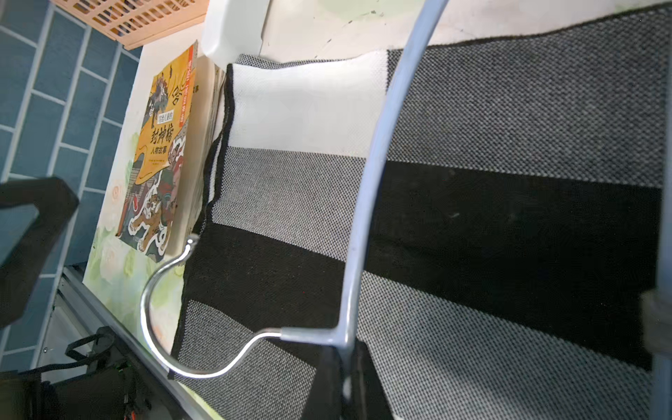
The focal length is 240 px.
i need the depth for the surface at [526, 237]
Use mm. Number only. 125
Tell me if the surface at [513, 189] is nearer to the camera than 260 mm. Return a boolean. true
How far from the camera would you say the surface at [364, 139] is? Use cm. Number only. 17.5
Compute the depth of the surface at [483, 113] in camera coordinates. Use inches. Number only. 5.6
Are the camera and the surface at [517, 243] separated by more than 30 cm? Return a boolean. false
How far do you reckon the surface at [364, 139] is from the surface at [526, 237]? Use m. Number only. 0.114
